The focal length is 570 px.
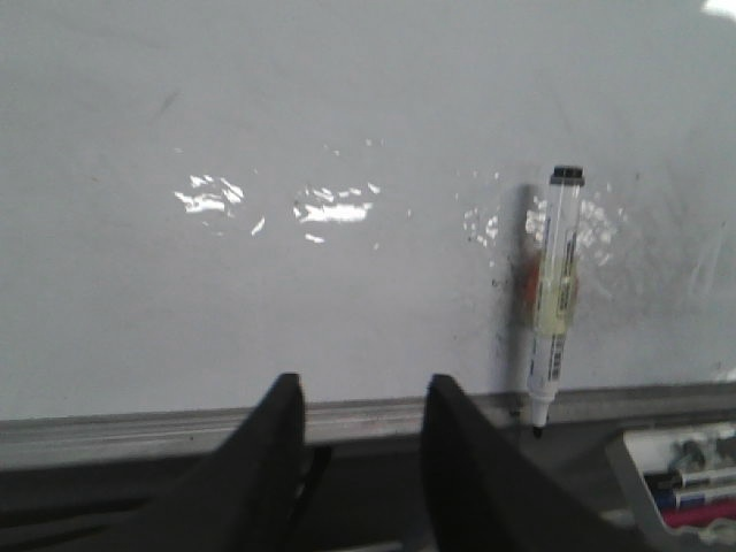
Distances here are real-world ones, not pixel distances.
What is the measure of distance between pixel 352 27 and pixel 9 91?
0.132 m

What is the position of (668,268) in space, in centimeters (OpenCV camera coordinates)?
(17.1, 0.9, 32.7)

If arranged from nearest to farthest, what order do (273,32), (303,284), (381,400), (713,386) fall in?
1. (273,32)
2. (303,284)
3. (381,400)
4. (713,386)

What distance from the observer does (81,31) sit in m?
0.206

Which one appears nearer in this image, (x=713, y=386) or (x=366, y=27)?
(x=366, y=27)

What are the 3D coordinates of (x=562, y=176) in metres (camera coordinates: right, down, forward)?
(0.091, -0.036, 0.268)

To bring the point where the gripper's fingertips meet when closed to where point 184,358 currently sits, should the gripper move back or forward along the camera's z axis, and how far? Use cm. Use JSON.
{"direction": "forward", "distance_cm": 12.1}

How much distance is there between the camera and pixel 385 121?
253 millimetres

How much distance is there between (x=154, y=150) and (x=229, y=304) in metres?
0.069

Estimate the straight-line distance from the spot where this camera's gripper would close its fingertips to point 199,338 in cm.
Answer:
14.1

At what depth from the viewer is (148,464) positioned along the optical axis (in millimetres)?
235

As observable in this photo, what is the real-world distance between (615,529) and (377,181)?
200 millimetres

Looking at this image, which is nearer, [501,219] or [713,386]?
[501,219]

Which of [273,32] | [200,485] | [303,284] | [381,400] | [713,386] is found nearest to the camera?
[200,485]

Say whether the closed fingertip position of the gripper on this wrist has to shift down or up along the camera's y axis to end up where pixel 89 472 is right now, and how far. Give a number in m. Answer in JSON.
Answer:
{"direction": "down", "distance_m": 0.054}

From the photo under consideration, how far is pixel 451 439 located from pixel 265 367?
6.75 inches

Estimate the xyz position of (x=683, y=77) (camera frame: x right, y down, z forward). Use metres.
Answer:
(0.169, -0.094, 0.308)

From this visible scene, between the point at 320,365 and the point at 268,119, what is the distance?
11.1 cm

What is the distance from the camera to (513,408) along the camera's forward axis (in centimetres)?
30.0

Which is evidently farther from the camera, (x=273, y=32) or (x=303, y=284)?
(x=303, y=284)

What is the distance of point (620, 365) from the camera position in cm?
32.5

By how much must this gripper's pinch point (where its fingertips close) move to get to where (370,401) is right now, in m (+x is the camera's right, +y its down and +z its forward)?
(0.001, 0.038, 0.155)

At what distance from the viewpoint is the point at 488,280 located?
0.934 feet

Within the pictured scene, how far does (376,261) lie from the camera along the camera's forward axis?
0.857 ft

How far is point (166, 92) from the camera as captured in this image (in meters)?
0.219

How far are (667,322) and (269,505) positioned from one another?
32.1 centimetres

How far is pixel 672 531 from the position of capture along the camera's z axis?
0.454 meters
